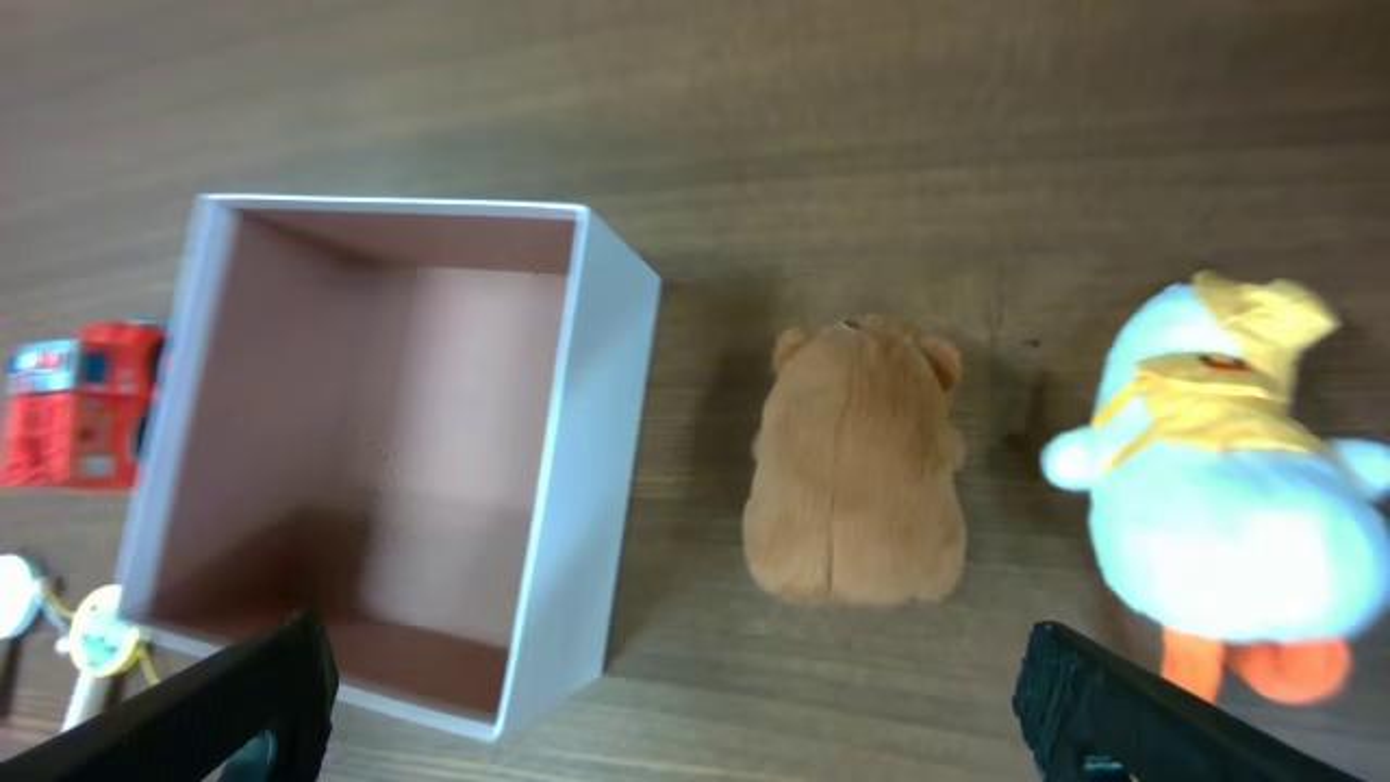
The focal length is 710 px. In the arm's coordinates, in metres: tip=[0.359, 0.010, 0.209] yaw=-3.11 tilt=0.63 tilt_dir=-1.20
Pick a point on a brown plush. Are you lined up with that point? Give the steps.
Brown plush: pixel (852, 513)
Going straight down, the gripper lands at: (795, 562)
Error right in the image ~ 0.019 m
Error up in the image ~ 0.015 m
Image right, in the arm's axes = (cos(yaw), sin(yaw)) = (cos(-3.11), sin(-3.11)) = (-1.000, -0.032)
Image up, in the arm's axes = (-sin(yaw), cos(yaw)) = (0.032, -1.000)
Move = error right * image right + error up * image up = 0.019 * (-1.000, -0.032) + 0.015 * (0.032, -1.000) = (-0.019, -0.016) m
New position = tip + move = (0.359, 0.010) + (-0.019, -0.016) = (0.340, -0.006) m
Length of the move = sqrt((-0.019)**2 + (-0.016)**2) = 0.025 m
Lined up (within 0.02 m)? 0.025 >= 0.02, so no
